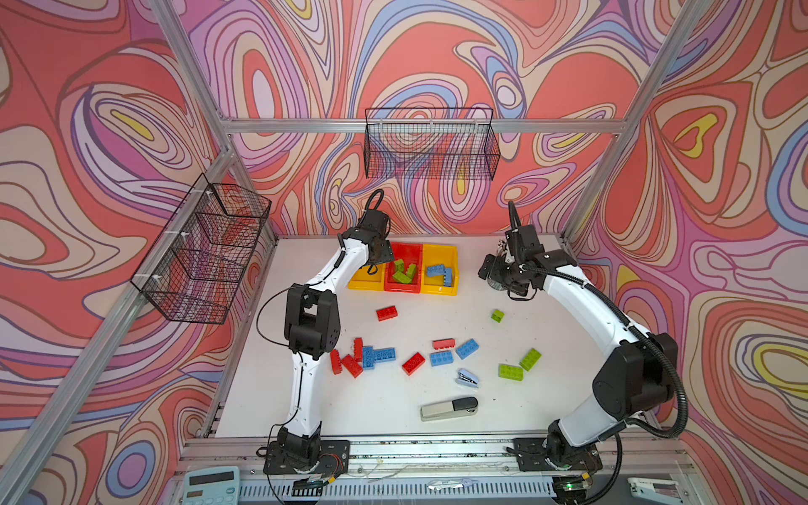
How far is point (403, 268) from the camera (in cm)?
110.8
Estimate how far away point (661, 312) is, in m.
0.809
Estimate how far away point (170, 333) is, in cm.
73.9
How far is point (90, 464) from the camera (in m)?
0.537
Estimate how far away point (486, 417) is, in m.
0.814
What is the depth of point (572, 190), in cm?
113.6
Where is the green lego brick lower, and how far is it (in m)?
(514, 373), 0.867 m
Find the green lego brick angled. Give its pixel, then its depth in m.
(532, 357), 0.895 m
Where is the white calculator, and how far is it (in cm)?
(203, 485), 69.3 cm
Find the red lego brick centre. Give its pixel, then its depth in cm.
(415, 361), 89.3 cm
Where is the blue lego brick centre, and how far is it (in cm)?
(442, 357), 90.2 cm
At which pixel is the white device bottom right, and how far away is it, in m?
(649, 490), 0.684 m
